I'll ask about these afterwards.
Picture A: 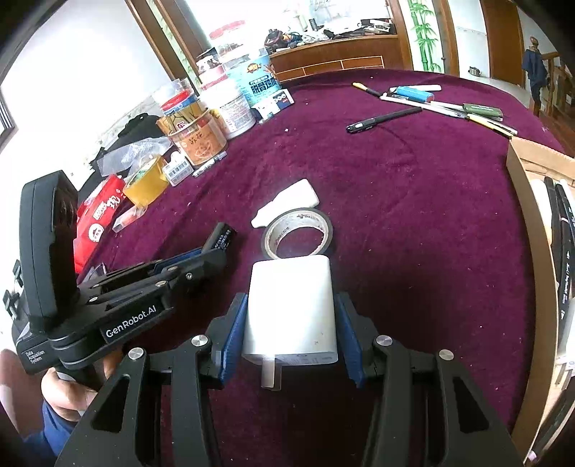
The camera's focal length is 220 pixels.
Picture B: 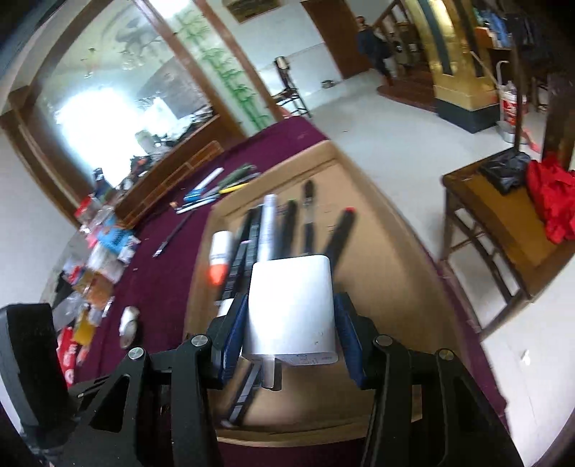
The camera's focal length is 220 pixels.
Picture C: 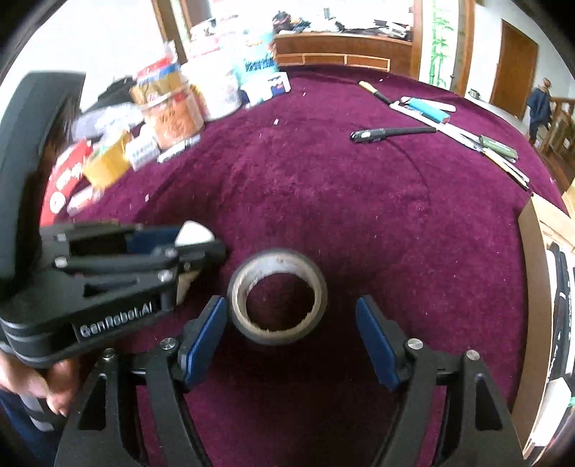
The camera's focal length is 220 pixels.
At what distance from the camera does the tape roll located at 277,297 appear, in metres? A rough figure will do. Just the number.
0.14

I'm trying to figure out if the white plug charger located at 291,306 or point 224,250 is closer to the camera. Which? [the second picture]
white plug charger located at 291,306

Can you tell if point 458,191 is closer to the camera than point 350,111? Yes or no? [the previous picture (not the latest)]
Yes.

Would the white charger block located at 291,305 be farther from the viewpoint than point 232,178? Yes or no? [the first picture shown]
No.

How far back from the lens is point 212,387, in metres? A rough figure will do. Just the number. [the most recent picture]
0.11

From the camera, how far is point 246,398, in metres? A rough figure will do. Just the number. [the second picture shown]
0.14

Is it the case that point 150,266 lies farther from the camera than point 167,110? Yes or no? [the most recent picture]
No.

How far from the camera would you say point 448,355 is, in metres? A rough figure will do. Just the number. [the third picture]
0.06

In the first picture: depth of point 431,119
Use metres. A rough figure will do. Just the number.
0.24

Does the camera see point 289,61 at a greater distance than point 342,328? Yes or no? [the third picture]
Yes.

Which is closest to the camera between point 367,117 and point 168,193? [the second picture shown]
point 168,193

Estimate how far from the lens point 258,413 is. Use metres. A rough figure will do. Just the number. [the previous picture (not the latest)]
0.13

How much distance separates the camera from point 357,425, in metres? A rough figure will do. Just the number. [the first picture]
0.09

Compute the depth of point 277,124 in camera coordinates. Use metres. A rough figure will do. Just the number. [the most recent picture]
0.26

